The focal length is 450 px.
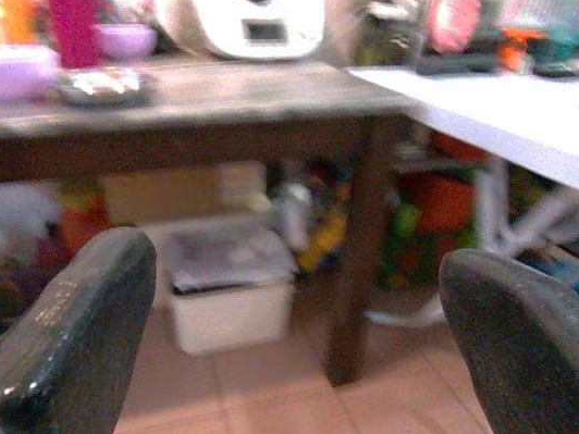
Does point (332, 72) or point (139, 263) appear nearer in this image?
point (139, 263)

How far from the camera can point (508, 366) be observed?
7.7 cm

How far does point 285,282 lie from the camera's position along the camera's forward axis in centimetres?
108.8

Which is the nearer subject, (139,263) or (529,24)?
(139,263)

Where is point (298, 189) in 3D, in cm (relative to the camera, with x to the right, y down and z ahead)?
(2.4, -7.7, 124.1)

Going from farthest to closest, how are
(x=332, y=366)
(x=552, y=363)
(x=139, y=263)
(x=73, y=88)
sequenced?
(x=332, y=366), (x=73, y=88), (x=139, y=263), (x=552, y=363)

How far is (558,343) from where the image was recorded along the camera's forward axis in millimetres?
66

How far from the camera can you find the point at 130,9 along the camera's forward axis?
1.090 meters

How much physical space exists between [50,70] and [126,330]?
0.687 m

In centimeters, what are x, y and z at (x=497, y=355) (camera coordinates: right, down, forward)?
(3.8, 2.5, 8.1)

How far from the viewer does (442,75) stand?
0.956 m

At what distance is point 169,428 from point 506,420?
1.036 m

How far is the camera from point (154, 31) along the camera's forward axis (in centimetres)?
106.3

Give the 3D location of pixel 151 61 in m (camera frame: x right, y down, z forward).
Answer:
(-0.313, -0.353, 0.990)

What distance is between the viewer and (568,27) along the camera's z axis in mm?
1072

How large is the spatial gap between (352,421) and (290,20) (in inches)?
36.59

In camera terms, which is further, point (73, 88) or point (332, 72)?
point (332, 72)

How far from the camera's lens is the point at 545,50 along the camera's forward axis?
3.664 feet

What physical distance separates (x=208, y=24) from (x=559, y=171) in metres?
0.753

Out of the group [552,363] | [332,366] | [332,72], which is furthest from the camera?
[332,366]

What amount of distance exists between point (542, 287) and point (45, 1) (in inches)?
39.98

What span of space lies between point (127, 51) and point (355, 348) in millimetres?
857

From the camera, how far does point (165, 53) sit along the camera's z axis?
108.6 cm
